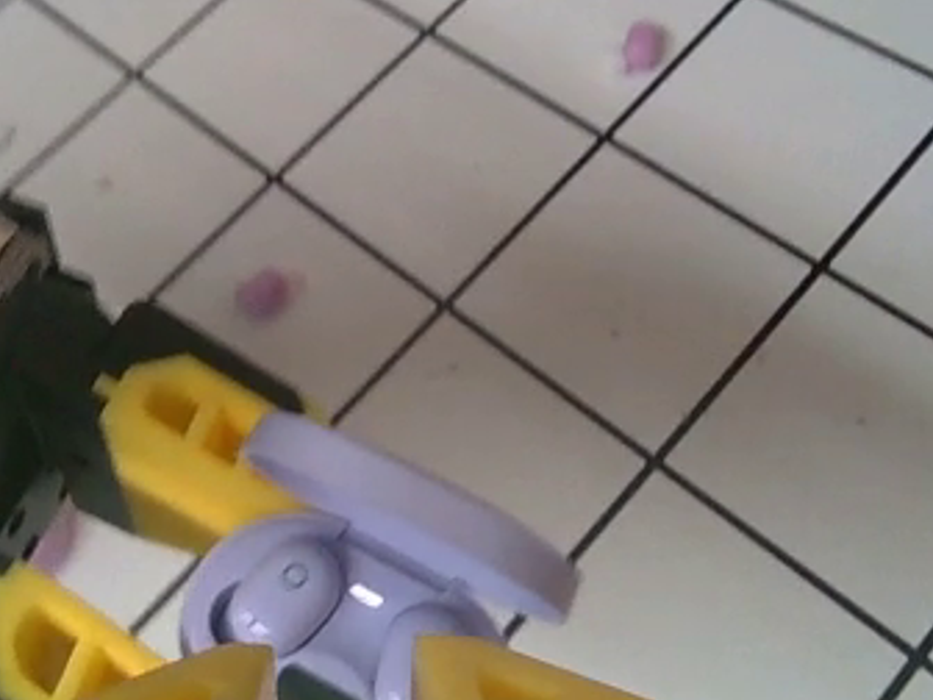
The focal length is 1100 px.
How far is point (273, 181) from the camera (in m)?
0.48
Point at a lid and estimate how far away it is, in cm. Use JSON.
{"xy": [437, 523], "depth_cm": 16.6}
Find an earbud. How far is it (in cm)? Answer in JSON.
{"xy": [295, 587], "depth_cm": 18.5}
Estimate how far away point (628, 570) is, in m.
0.37
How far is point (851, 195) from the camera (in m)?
0.42
